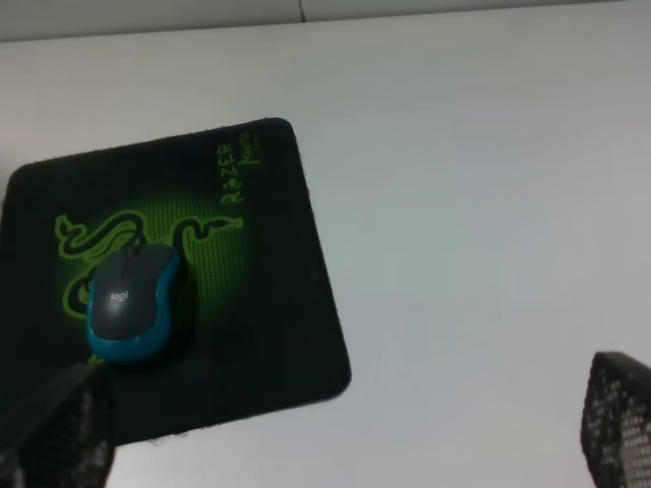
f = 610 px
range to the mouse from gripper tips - 31.0 centimeters
